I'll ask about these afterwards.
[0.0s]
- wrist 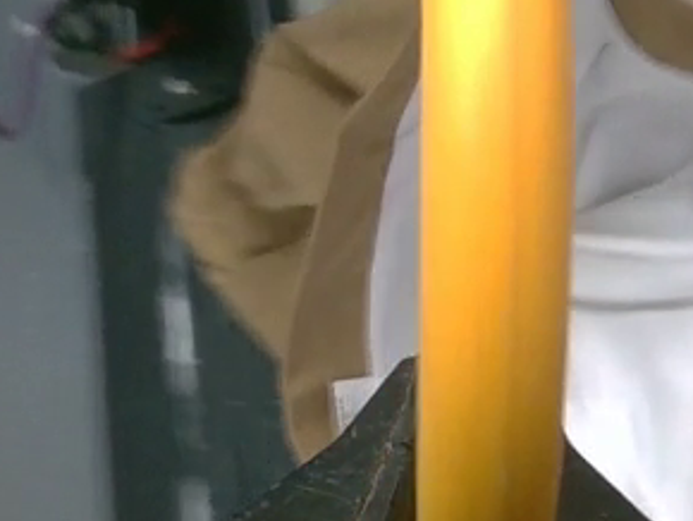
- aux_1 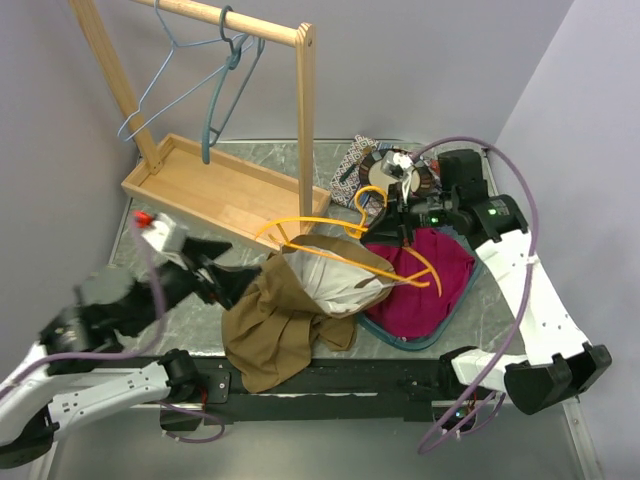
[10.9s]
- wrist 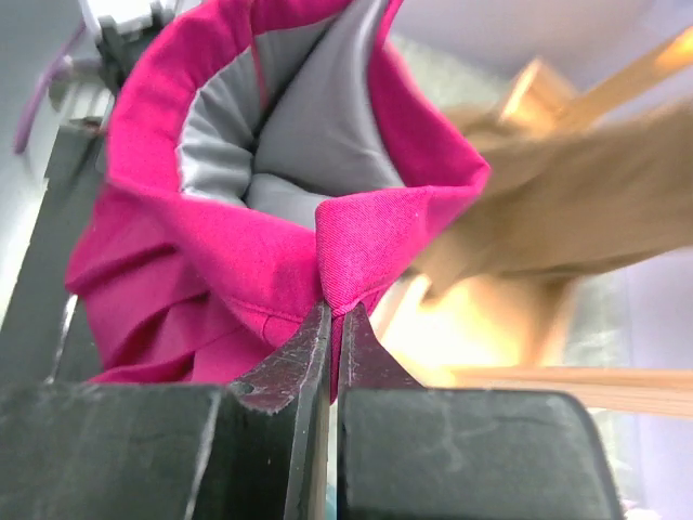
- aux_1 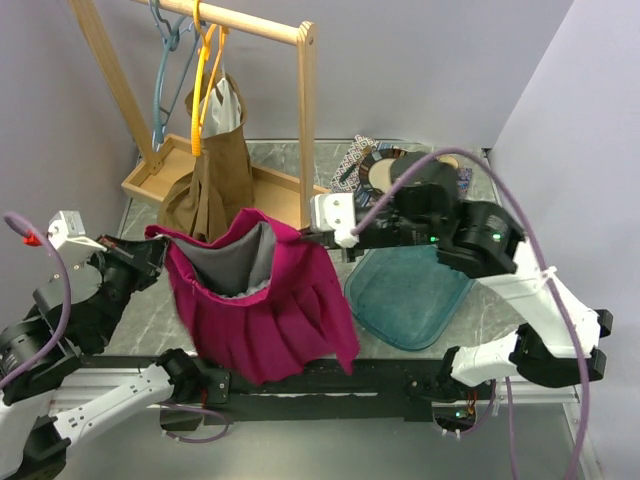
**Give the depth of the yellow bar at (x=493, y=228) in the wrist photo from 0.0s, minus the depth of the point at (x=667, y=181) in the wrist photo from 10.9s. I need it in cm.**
-31.6 centimeters

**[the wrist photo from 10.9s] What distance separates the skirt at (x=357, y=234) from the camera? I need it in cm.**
About 13.9 centimeters

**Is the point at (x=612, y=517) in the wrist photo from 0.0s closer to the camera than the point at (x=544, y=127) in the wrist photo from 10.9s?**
Yes

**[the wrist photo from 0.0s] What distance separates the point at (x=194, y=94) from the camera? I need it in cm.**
About 60.5 centimeters

